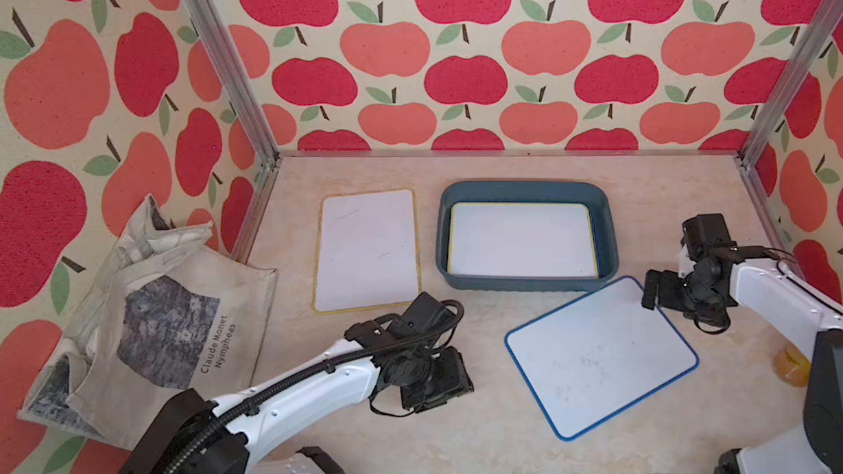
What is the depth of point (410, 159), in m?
1.235
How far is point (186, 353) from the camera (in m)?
0.839
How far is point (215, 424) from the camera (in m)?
0.432
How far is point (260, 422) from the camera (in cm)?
45.9
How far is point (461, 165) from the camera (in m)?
1.211
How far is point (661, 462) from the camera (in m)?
0.800
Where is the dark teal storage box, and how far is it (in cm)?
(510, 237), 105.1 cm
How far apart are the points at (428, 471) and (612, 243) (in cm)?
52.2
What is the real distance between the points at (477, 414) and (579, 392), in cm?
18.1
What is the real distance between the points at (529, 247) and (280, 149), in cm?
69.1
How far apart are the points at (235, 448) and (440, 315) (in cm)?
31.4
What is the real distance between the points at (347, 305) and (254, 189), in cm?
46.4
